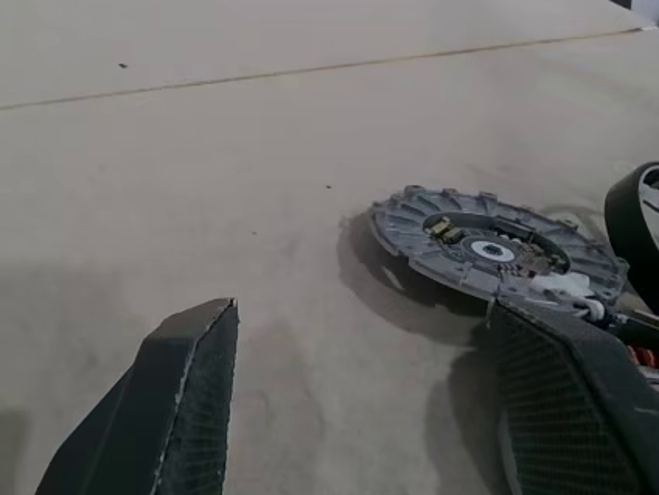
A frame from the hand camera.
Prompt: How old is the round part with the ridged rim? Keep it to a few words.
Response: Can't tell from a photo.

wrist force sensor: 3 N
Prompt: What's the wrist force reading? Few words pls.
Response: 3 N at the wrist

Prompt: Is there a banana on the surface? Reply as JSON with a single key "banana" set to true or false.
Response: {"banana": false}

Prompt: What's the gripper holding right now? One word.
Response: Nothing

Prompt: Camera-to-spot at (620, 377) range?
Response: I'd say 7.2 centimetres.

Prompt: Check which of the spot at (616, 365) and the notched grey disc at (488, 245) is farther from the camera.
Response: The notched grey disc at (488, 245) is the farther one.

